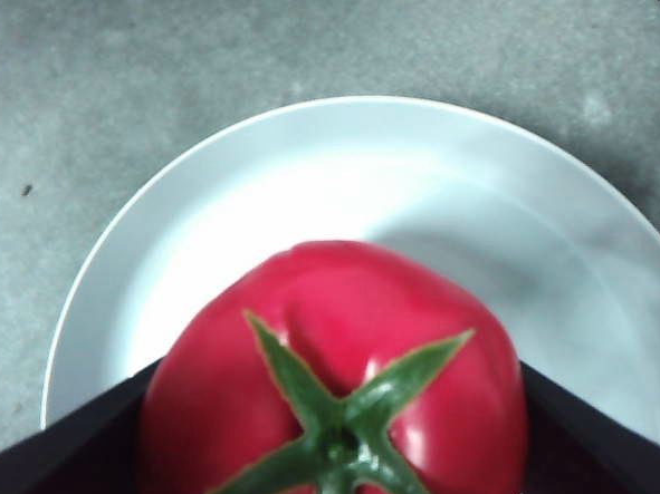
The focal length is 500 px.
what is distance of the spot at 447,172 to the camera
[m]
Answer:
0.143
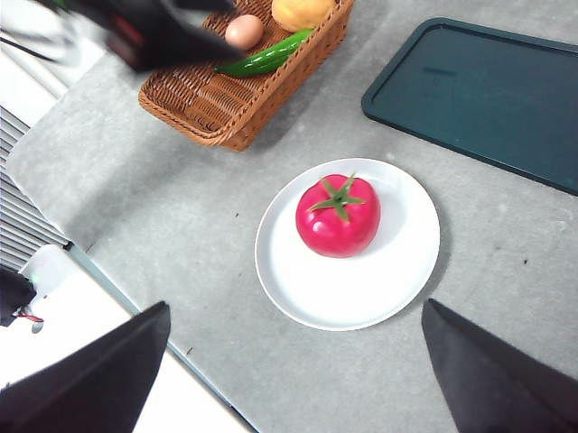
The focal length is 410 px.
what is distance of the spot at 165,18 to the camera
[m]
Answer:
0.310
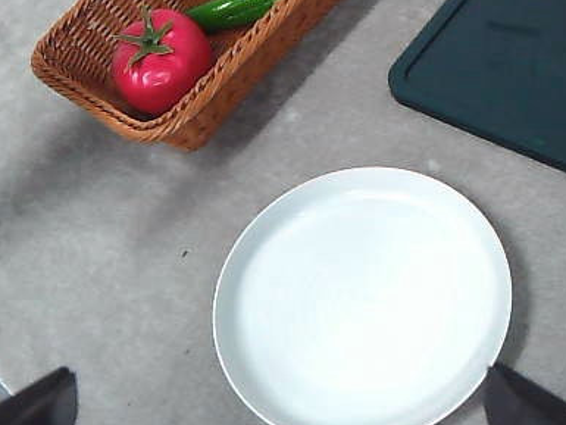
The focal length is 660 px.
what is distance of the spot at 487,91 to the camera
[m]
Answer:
0.466
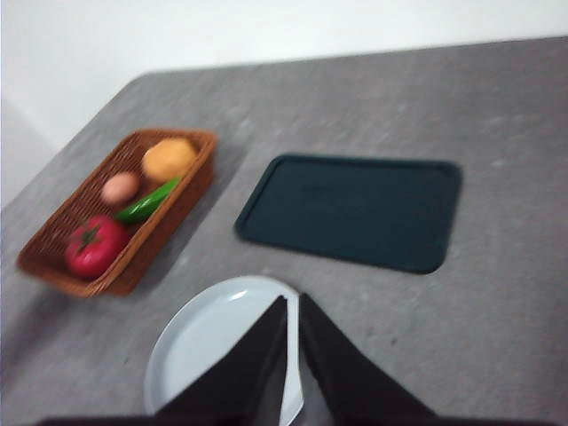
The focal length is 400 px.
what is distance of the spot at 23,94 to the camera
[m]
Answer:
1.235
